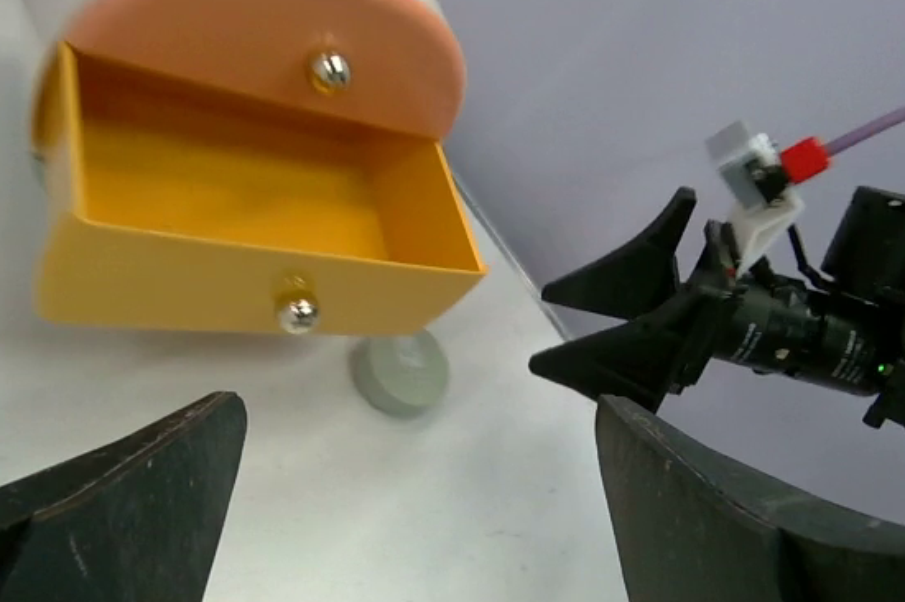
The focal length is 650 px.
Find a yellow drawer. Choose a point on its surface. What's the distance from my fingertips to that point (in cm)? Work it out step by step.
Where the fingertips would meet: at (416, 409), depth ≈ 14.9 cm
Yellow drawer: at (209, 206), depth ≈ 37.8 cm
Ahead = object depth − fingertip depth = 37.8 − 14.9 = 22.9 cm
Right of the fingertips ≈ -13.0 cm
Down from the fingertips ≈ -9.3 cm
Total distance = √(ahead² + right² + down²) = √(22.9² + (-13.0)² + (-9.3)²) = 27.9 cm
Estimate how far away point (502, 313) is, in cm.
65.8
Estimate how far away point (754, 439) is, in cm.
69.7
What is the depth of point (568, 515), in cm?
58.1
